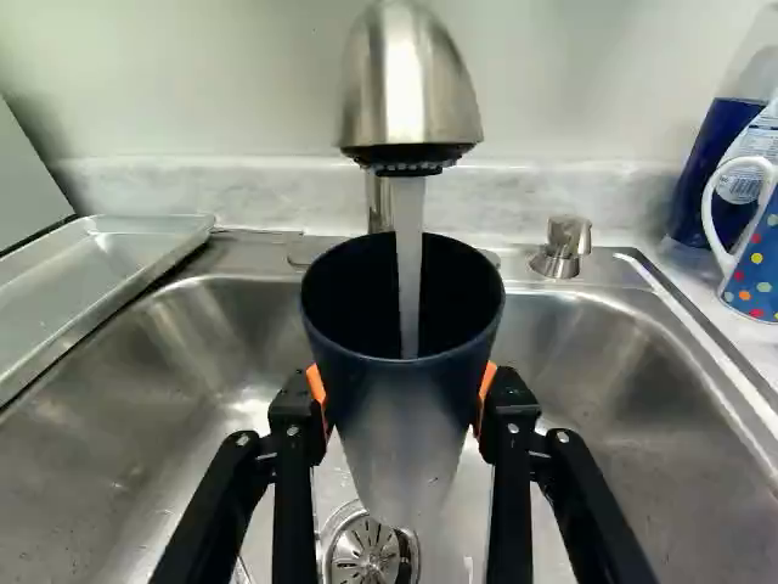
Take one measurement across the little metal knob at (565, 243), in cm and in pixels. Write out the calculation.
Actual span ~ 6.9 cm
Edges: (550, 277), (577, 217)
Apparent span = sqrt((577 - 550)**2 + (277 - 217)**2) = 66 px
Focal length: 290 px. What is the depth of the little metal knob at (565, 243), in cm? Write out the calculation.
Depth = focal length * actual span / apparent span = 290 * 6.9 / 66 = 30.3 cm
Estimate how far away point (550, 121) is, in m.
0.341
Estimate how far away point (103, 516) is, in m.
0.267
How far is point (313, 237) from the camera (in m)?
0.399
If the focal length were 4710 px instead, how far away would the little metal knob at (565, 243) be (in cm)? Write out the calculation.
Depth = focal length * actual span / apparent span = 4710 * 6.9 / 66 = 492.4 cm
